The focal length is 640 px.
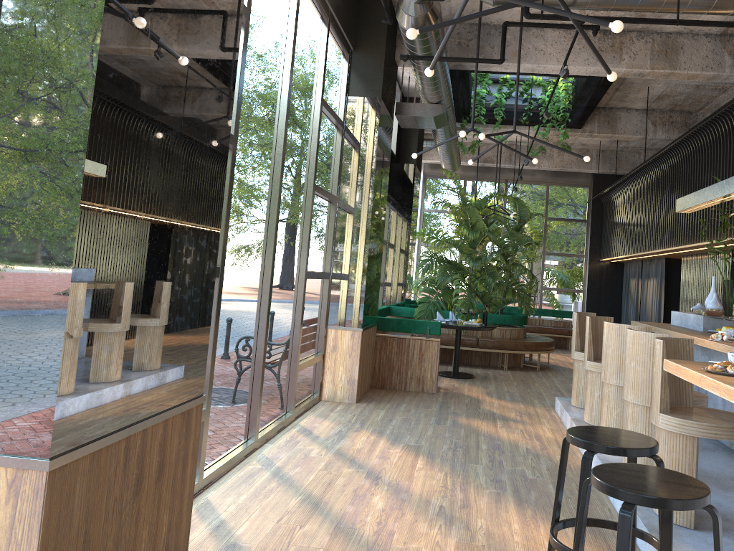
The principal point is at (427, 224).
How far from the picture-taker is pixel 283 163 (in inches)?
194

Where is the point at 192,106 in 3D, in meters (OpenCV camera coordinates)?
(-0.94, -0.47, 2.53)

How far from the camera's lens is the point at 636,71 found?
24.7 ft

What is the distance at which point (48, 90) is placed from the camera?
1.90 meters

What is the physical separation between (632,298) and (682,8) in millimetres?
9215

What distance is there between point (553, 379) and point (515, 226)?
114 inches

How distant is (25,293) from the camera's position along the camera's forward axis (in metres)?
1.85

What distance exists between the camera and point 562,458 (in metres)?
3.10

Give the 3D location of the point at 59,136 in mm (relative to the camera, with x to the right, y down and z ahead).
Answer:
(-1094, -260, 1888)

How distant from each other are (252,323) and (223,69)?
2.37 meters

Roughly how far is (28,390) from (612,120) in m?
10.1

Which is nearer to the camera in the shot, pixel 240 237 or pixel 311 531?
pixel 311 531

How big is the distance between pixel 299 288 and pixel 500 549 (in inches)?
123

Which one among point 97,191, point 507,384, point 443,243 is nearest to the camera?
point 97,191

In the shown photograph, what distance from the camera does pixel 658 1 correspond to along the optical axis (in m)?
4.76

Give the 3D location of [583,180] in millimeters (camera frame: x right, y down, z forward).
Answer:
(3627, -1025, 14793)

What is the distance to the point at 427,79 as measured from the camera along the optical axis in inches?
273

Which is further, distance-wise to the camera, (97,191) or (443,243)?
(443,243)

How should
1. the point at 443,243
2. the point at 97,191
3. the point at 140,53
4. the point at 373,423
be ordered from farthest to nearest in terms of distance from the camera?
1. the point at 443,243
2. the point at 373,423
3. the point at 140,53
4. the point at 97,191

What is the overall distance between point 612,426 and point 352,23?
4728 mm

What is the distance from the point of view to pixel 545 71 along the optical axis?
7.77 meters

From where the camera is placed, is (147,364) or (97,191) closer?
(97,191)

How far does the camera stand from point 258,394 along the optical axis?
15.6 ft
